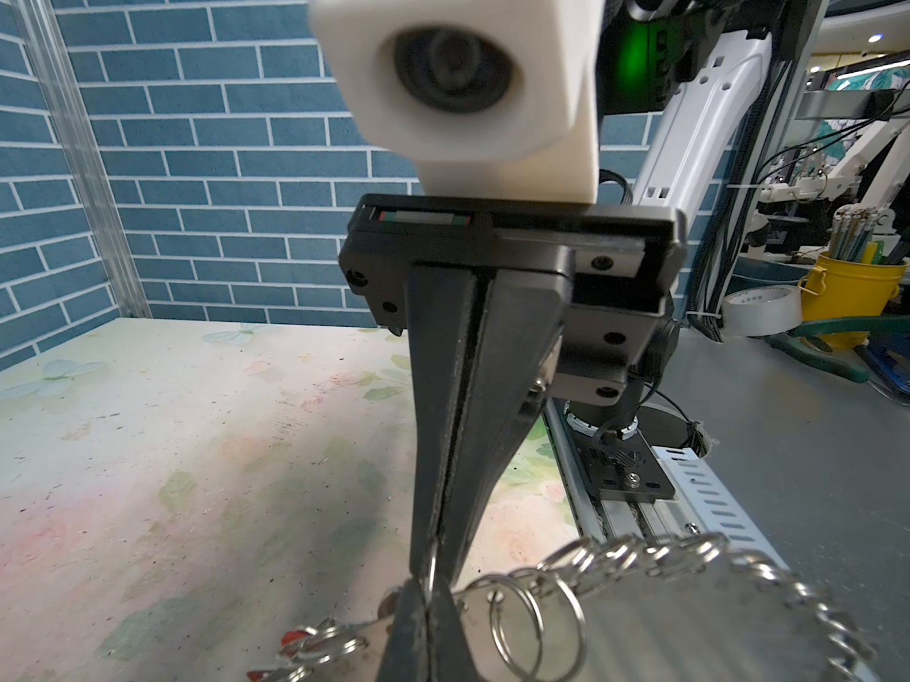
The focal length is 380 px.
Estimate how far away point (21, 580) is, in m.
0.261
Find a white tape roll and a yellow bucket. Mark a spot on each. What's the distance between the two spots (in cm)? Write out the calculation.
White tape roll: pixel (757, 311), depth ≈ 58.3 cm
Yellow bucket: pixel (844, 290), depth ≈ 55.1 cm
Gap in the image plane ≈ 9.9 cm
Depth gap = 58.3 - 55.1 = 3.2 cm
Straight-line distance = √(gap in the image plane² + depth gap²) = √(9.9² + 3.2²) = 10.4 cm
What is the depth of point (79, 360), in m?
0.544
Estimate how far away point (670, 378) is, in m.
0.501
